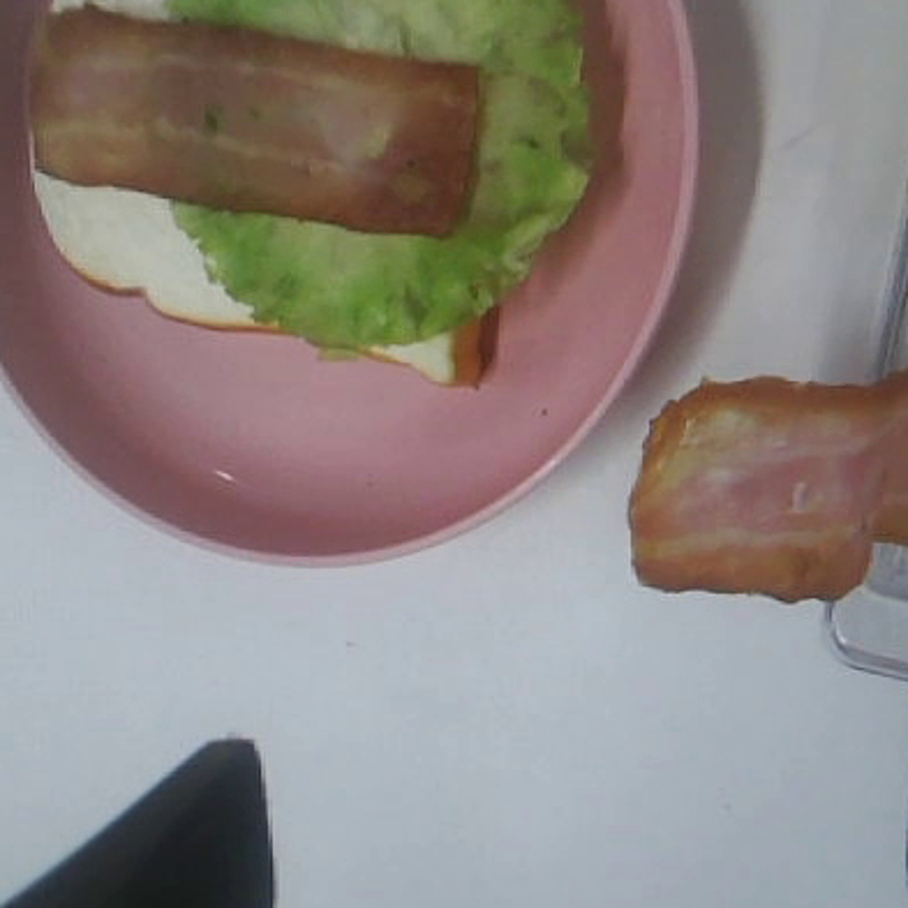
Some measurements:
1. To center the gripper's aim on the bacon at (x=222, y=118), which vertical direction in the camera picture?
Camera frame says up.
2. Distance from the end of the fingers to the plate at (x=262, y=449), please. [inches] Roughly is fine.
I estimate 9 inches.
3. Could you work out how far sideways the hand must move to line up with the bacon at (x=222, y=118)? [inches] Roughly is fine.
That's 3 inches left.
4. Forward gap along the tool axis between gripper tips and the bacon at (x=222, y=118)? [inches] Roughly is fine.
Approximately 8 inches.
